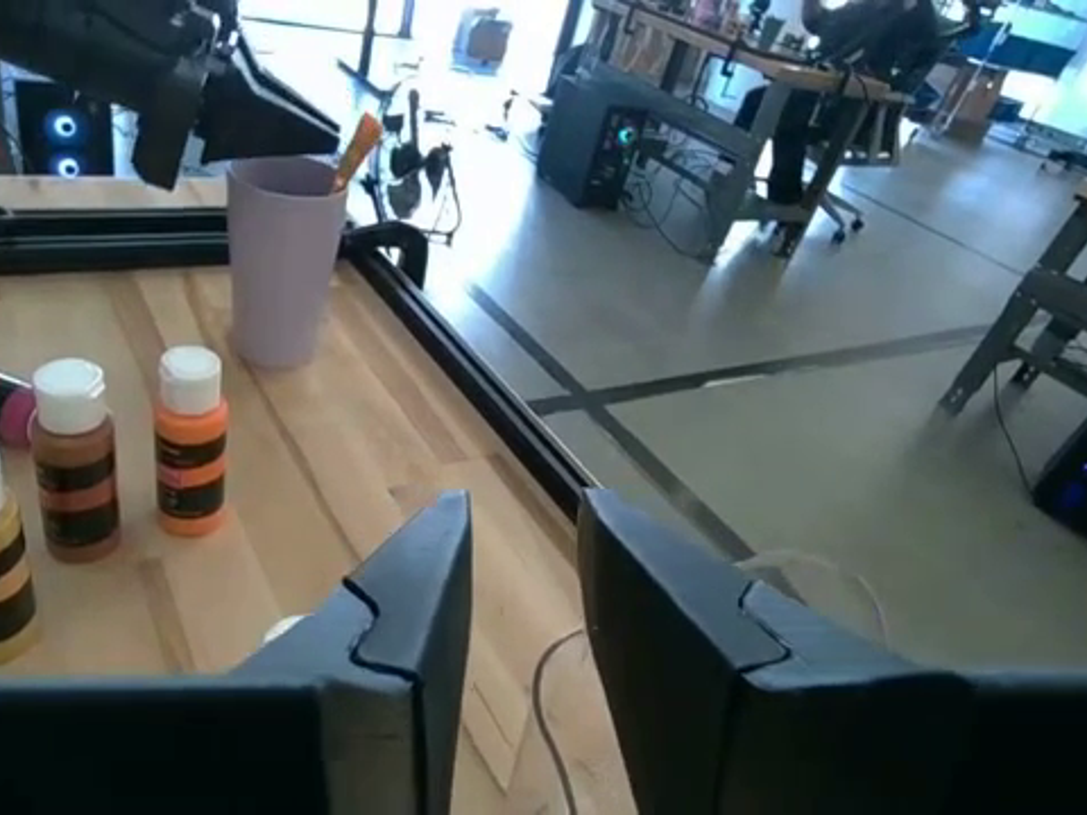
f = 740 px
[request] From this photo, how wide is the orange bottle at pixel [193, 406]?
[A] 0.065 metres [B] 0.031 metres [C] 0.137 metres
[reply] B
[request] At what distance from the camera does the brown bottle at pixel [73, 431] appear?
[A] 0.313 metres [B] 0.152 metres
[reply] A
